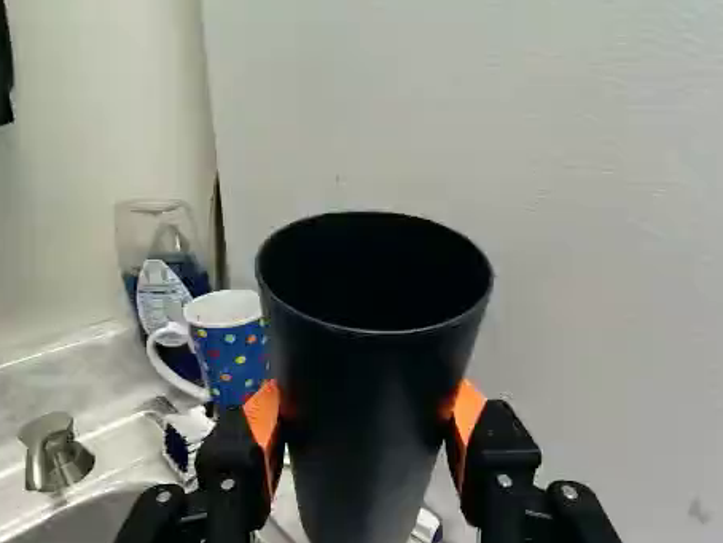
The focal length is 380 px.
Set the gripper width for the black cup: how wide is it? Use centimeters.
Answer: approx. 6.6 cm
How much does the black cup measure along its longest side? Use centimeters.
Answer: approx. 14.2 cm
